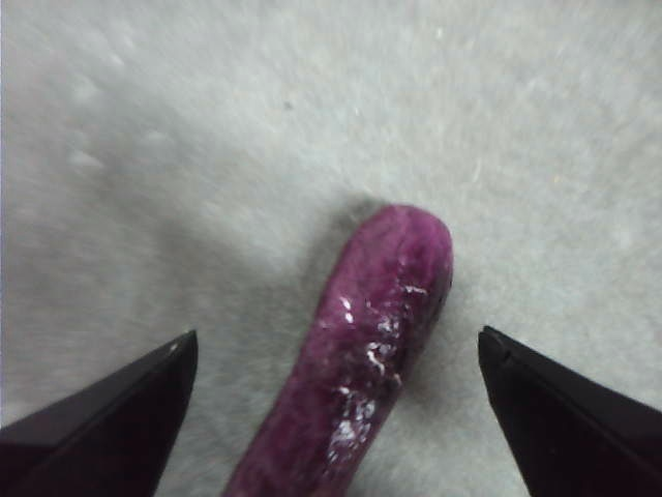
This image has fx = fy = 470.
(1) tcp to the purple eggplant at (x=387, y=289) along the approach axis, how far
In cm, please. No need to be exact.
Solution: about 2 cm
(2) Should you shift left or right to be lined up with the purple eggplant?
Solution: right
